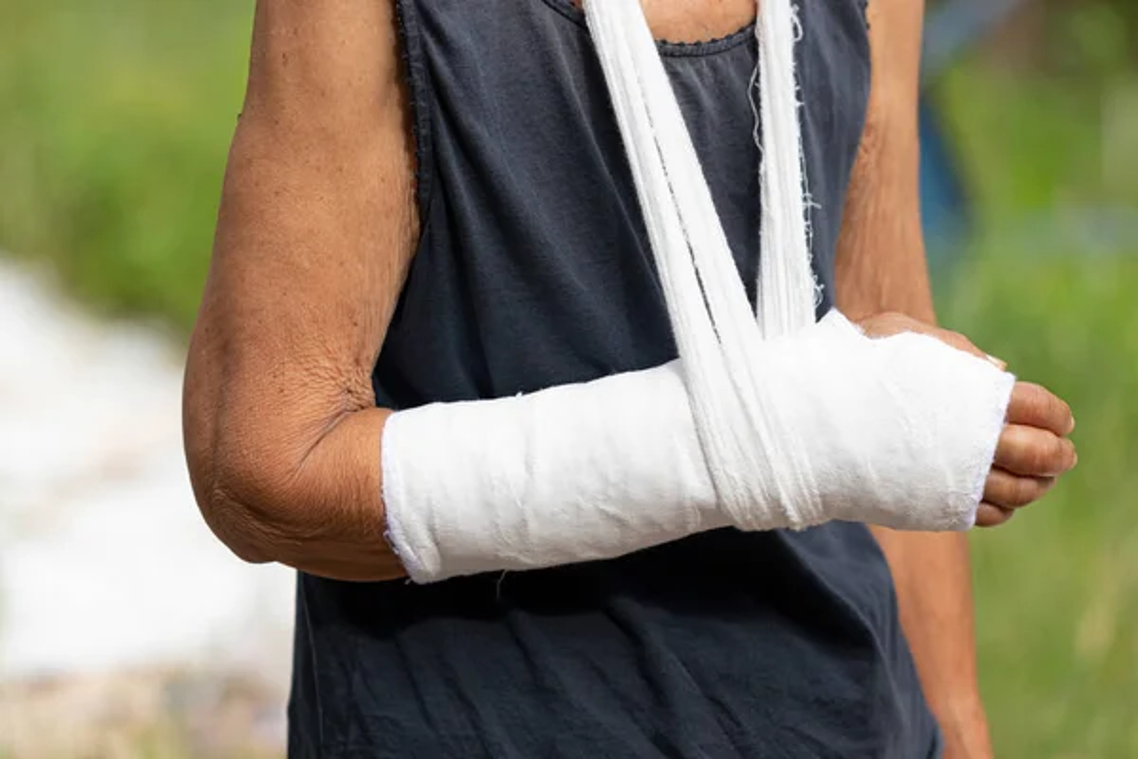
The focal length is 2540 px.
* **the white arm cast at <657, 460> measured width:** 0.07 m
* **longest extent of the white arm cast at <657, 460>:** 0.27 m
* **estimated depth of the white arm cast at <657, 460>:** 1.10 m
